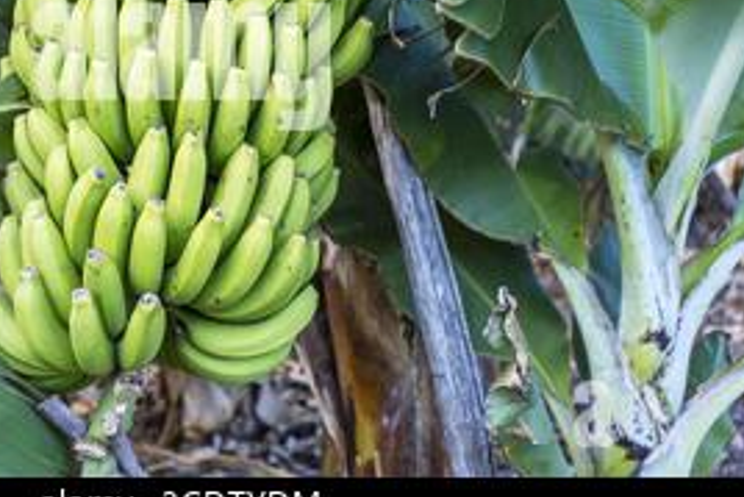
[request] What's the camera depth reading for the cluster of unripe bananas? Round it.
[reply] roughly 2.5 m
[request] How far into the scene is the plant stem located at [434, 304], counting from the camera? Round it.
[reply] roughly 2.7 m
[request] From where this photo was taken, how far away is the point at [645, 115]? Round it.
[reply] roughly 2.8 m
